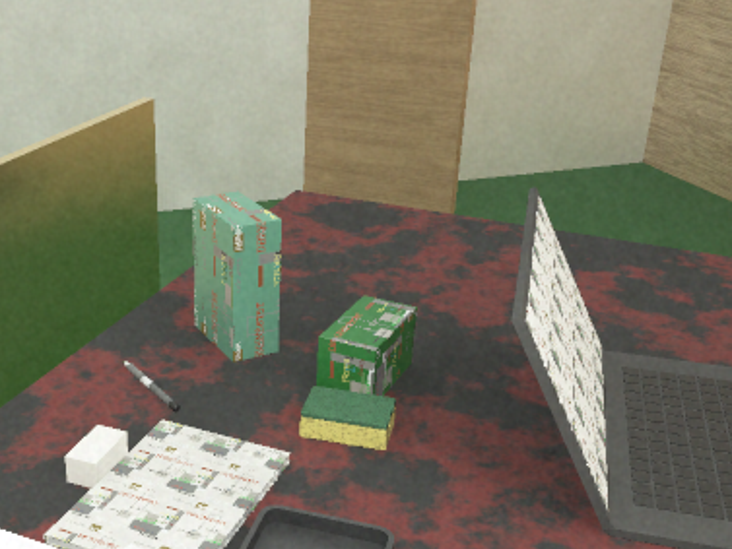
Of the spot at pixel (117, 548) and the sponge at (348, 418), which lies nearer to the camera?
the spot at pixel (117, 548)
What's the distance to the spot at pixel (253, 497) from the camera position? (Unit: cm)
~88.4 centimetres
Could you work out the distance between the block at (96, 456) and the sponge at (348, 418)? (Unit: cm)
~24.6 centimetres
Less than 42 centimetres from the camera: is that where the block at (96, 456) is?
no
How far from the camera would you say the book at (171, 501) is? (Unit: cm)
~86.9 centimetres
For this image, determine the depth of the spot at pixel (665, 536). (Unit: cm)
~88.0 centimetres
